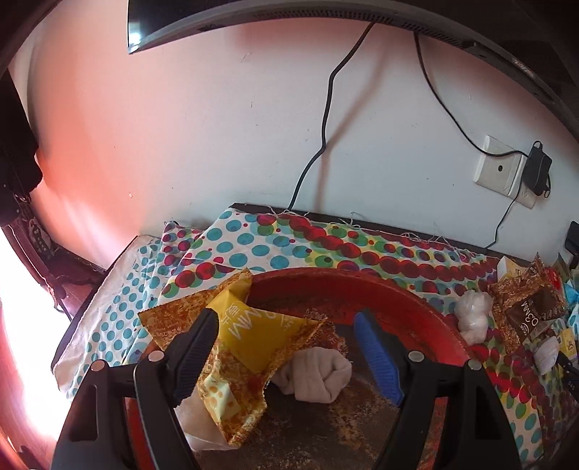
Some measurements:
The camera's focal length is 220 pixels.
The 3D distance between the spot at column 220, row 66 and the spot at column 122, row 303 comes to 50.4 cm.
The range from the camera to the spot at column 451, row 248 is 30.2 cm.
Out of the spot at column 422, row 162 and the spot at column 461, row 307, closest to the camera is the spot at column 461, row 307.
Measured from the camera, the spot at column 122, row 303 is 39.3 cm away.
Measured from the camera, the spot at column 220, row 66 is 23.8 cm away.
